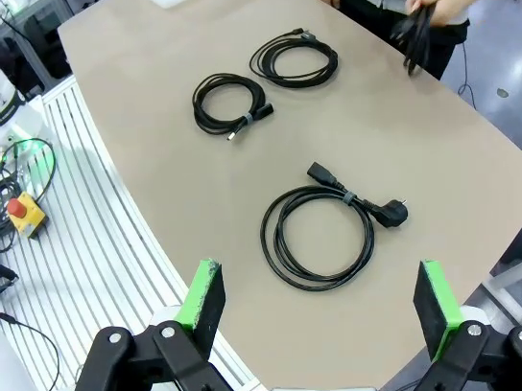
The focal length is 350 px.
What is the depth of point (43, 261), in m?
0.61
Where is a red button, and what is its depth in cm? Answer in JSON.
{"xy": [15, 209], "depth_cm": 56.2}
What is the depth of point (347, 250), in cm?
49.0
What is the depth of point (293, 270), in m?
0.47
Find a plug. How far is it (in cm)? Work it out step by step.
Location: (393, 214)
Opposite edges: (371, 215), (408, 212)
Size in the image = √((408 - 371)² + (215 - 212)²) = 37 px
Physical size ≈ 5.3 cm
Depth = focal length · physical size / size in the image = 350 · 5.3 / 37 = 50.1 cm
